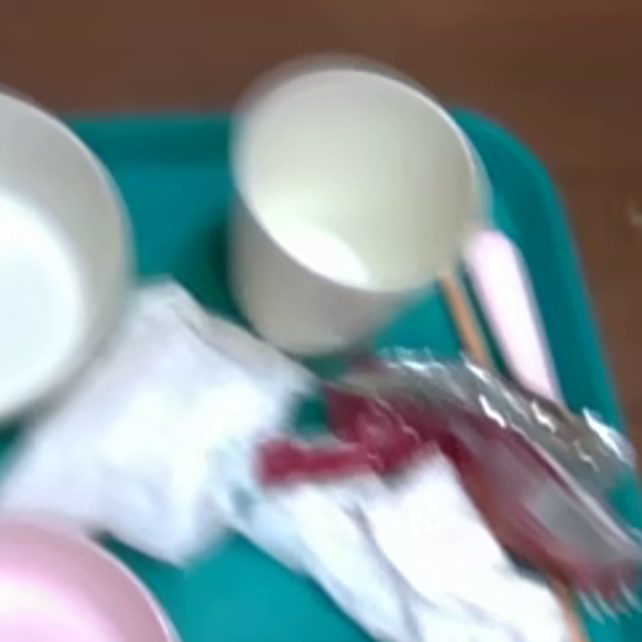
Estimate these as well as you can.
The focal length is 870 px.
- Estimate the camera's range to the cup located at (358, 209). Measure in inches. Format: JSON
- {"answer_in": 12.4}
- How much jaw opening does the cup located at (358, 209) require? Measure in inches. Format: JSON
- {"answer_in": 3.1}
